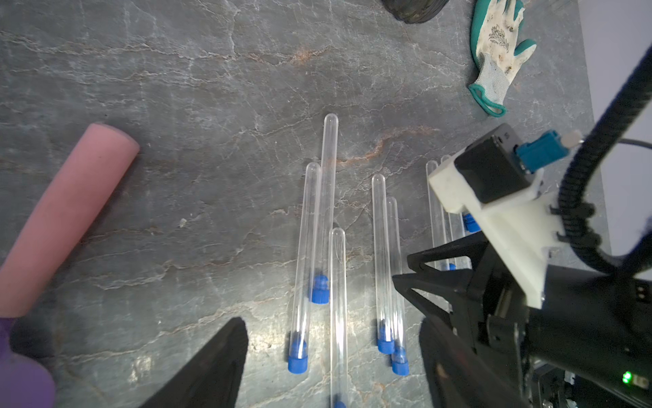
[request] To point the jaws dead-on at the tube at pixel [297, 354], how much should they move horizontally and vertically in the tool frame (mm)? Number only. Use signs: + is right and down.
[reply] (-25, 96)
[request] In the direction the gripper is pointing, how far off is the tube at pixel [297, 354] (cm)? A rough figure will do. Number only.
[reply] 5
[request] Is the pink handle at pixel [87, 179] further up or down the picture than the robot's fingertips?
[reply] up
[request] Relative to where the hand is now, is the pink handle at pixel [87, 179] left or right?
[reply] left
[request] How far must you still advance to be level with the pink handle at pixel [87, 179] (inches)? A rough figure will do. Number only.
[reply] 2
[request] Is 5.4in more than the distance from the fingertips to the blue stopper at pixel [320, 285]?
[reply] yes
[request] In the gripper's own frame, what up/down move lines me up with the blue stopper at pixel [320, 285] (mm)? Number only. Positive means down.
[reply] 61
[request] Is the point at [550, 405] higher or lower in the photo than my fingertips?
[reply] lower
